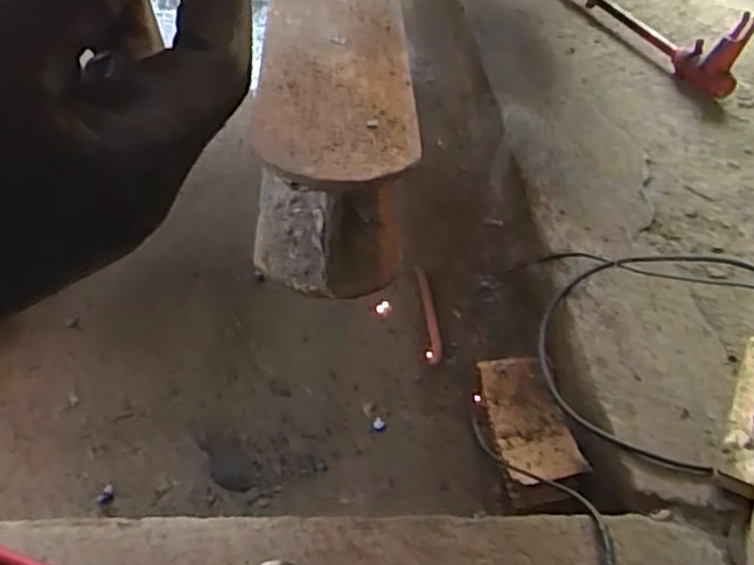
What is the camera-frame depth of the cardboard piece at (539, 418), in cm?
76.0
